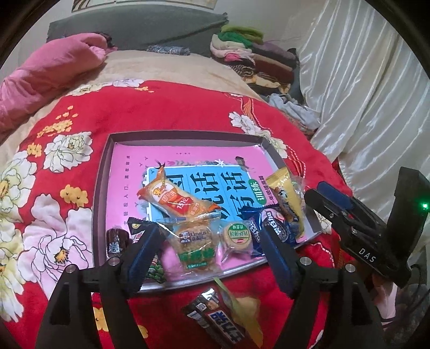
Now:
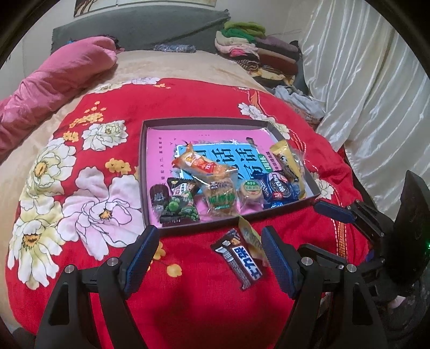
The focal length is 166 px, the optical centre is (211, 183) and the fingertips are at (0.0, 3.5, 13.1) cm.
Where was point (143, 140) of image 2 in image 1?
[106, 161]
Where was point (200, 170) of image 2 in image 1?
[170, 210]
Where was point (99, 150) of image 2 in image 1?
[57, 171]
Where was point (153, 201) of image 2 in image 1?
[108, 252]
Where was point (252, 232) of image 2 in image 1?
[233, 299]
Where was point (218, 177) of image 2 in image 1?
[193, 222]
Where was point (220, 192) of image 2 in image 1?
[194, 246]
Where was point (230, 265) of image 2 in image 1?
[205, 332]
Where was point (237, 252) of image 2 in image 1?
[214, 318]
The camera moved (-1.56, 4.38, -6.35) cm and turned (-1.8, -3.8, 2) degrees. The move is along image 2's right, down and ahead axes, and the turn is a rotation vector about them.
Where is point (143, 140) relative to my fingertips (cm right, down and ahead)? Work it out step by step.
Same point in image 1: (106, 161)
Lens distortion: too large to triangulate
Depth ≈ 27.6 cm
Right of the camera ≈ -12.4 cm
Down from the camera ≈ -7.9 cm
From the fingertips = (right, down, depth) - fingertips = (-12.4, -7.9, 27.6) - (0.0, 3.5, 13.1) = (-12.4, -11.4, 14.5) cm
Between the fingers? no
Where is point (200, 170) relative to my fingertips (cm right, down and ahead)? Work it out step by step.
Same point in image 1: (170, 210)
Lens distortion: small
With the camera's turn undone = (170, 210) rotated by (1.8, 3.8, -2) degrees = (183, 206)
Parallax in y = 206 - 170 = 36 px
Pixels from centre = 206 - 183 = 23 px
Depth = (focal length * move down - pixels from centre * move ahead) / parallax = (166 * 4.38 - 23 * (-6.35)) / 36 = (727.08 - (-146.05)) / 36 = 873.13 / 36 = 24.3 cm
Right of the camera = (x - centre x) * depth / focal length = (200 - 211) * 24.3 / 166 = -1.6 cm
Down from the camera = (y - centre y) * depth / focal length = (170 - 183) * 24.3 / 166 = -1.9 cm
From the fingertips = (right, down, depth) - fingertips = (-1.6, -1.9, 24.3) - (0.0, 3.5, 13.1) = (-1.6, -5.4, 11.2) cm
Between the fingers? no
